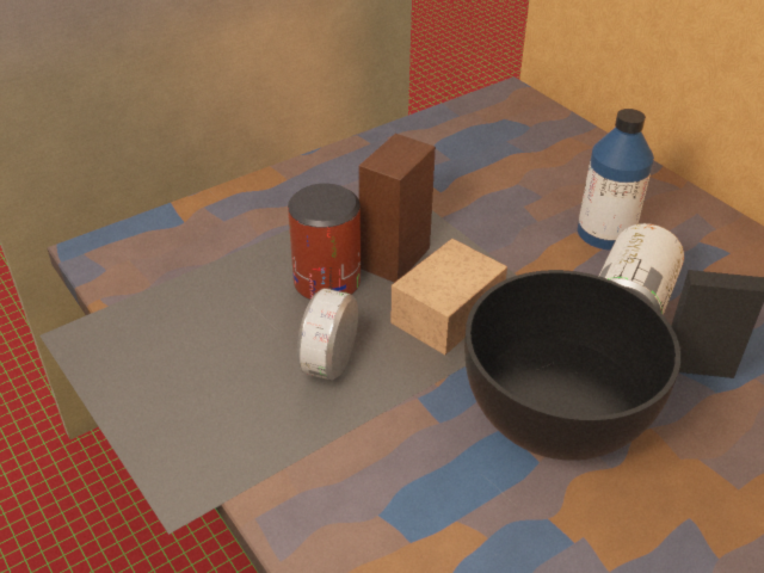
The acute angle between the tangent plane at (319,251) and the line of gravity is 0°.
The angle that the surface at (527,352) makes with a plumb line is 90°.
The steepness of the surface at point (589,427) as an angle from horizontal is 89°.
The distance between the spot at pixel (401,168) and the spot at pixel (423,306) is 14.2 centimetres.
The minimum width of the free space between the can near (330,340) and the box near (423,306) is 4.3 centimetres.
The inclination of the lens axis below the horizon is 41°.
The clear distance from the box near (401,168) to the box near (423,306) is 3.5 centimetres.
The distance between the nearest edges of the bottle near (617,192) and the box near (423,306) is 15.3 centimetres.
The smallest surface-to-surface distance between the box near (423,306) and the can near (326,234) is 5.8 centimetres.
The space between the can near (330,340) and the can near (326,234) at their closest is 4.4 centimetres.
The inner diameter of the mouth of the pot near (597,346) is 18.3 centimetres.
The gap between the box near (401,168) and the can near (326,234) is 0.5 centimetres.
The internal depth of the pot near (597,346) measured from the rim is 7.5 centimetres.
